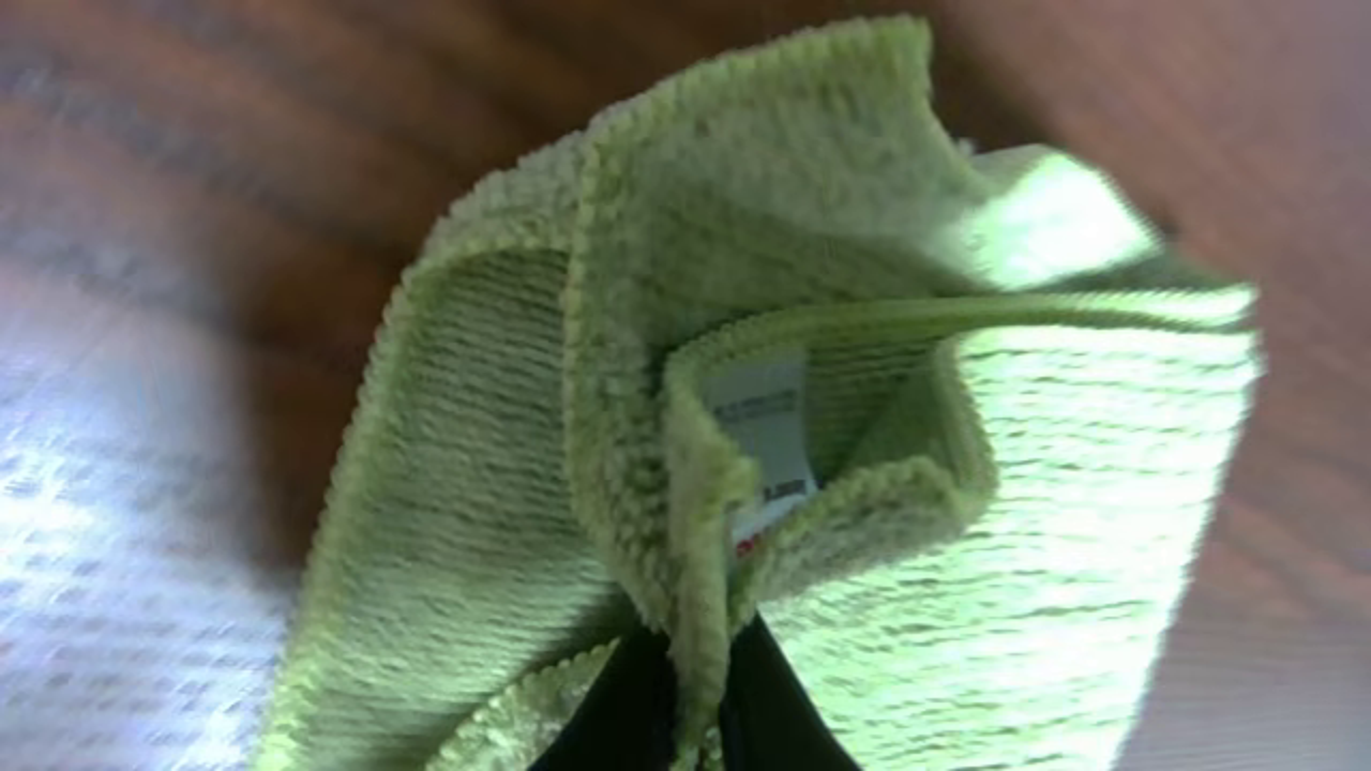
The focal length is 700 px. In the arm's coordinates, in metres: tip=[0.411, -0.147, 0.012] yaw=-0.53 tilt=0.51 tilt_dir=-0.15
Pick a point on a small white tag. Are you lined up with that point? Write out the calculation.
Small white tag: at (755, 392)
Spot straight below the gripper: (625, 562)
Offset right in the image ≈ 0.016 m
Offset up in the image ≈ 0.030 m
Image right, in the arm's axes = (cos(yaw), sin(yaw)) = (cos(-0.53), sin(-0.53)) = (0.863, -0.506)
Image up, in the arm's axes = (-sin(yaw), cos(yaw)) = (0.506, 0.863)
Move = offset right × image right + offset up × image up = 0.016 × (0.863, -0.506) + 0.030 × (0.506, 0.863) = (0.029, 0.018) m
Goal = tip + move = (0.411, -0.147) + (0.029, 0.018) = (0.440, -0.129) m
Length of the move = √(0.029² + 0.018²) = 0.034 m
Lined up (within 0.02 m)? 0.034 ≥ 0.02, so no
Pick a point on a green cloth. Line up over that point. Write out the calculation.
Green cloth: at (763, 217)
Spot straight below the gripper: (625, 562)
Offset right in the image ≈ 0.015 m
Offset up in the image ≈ 0.055 m
Image right, in the arm's axes = (cos(yaw), sin(yaw)) = (cos(-0.53), sin(-0.53)) = (0.863, -0.506)
Image up, in the arm's axes = (-sin(yaw), cos(yaw)) = (0.506, 0.863)
Move = offset right × image right + offset up × image up = 0.015 × (0.863, -0.506) + 0.055 × (0.506, 0.863) = (0.041, 0.040) m
Goal = tip + move = (0.411, -0.147) + (0.041, 0.040) = (0.452, -0.107) m
Length of the move = √(0.041² + 0.040²) = 0.057 m
Already lined up (within 0.02 m)? 0.057 ≥ 0.02, so no
